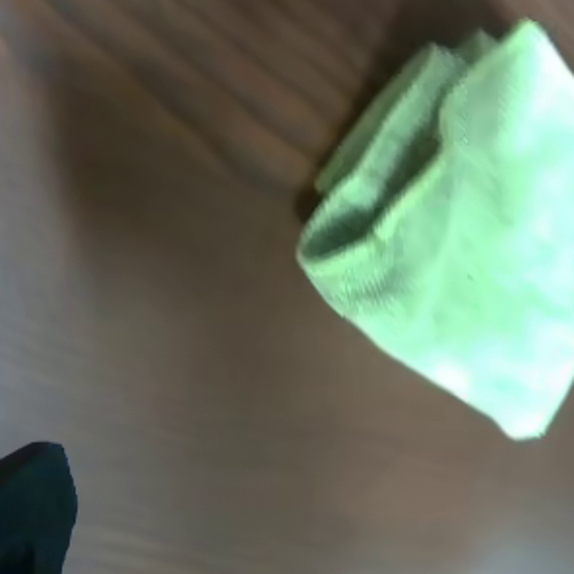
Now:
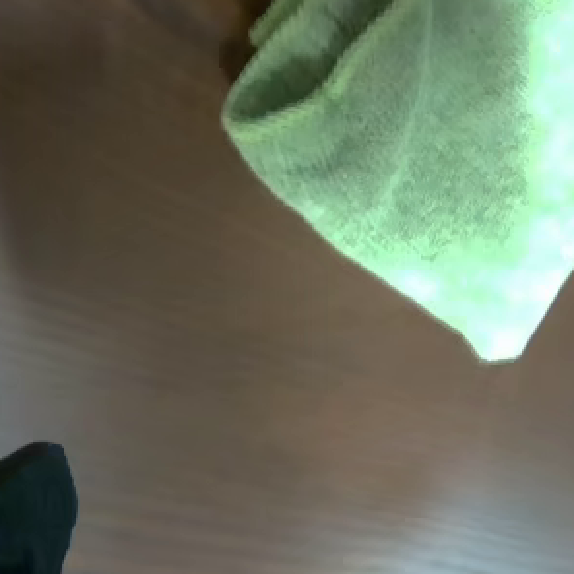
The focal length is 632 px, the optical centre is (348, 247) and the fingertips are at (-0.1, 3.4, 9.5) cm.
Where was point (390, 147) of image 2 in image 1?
[426, 273]
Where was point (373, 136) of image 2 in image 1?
[412, 266]
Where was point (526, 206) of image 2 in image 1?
[539, 313]
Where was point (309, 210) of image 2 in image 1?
[365, 324]
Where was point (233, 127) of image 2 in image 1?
[306, 263]
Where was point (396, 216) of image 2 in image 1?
[433, 326]
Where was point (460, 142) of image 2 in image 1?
[483, 265]
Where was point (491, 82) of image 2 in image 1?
[506, 216]
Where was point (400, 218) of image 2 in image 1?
[436, 327]
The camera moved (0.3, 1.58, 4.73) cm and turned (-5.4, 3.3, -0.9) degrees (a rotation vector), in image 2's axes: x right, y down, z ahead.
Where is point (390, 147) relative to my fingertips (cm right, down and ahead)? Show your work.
In image 1: (426, 273)
Lens distortion: small
Without the rotation = (426, 273) rotated by (5.4, -3.3, 0.9) degrees = (389, 214)
Parallax in y = 214 - 147 = 67 px
Pixels from centre = 214 - 247 = -33 px
Depth = (focal length × move down - pixels from centre × move ahead) / parallax = (632 × 1.58 - (-33) × 4.73) / 67 = (998.56 - (-156.09)) / 67 = 1154.65 / 67 = 17.2 cm
Right of the camera = (x - centre x) × depth / focal length = (390 - 348) × 17.2 / 632 = 1.1 cm
Down from the camera = (y - centre y) × depth / focal length = (147 - 247) × 17.2 / 632 = -2.7 cm
From the fingertips = (right, down, depth) - fingertips = (1.1, -2.7, 17.2) - (-0.1, 3.4, 9.5) = (1.2, -6.1, 7.7) cm
Is that point where the fingertips would close? no
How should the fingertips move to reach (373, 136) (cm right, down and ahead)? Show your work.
In image 1: (412, 266)
Lens distortion: small
Without the rotation = (412, 266) rotated by (5.4, -3.3, 0.9) degrees = (376, 207)
Parallax in y = 207 - 136 = 71 px
Pixels from centre = 207 - 247 = -40 px
Depth = (focal length × move down - pixels from centre × move ahead) / parallax = (632 × 1.58 - (-40) × 4.73) / 71 = (998.56 - (-189.2)) / 71 = 1187.76 / 71 = 16.7 cm
Right of the camera = (x - centre x) × depth / focal length = (373 - 348) × 16.7 / 632 = 0.7 cm
Down from the camera = (y - centre y) × depth / focal length = (136 - 247) × 16.7 / 632 = -2.9 cm
From the fingertips = (right, down, depth) - fingertips = (0.7, -2.9, 16.7) - (-0.1, 3.4, 9.5) = (0.8, -6.3, 7.2) cm
Is that point where the fingertips would close? no
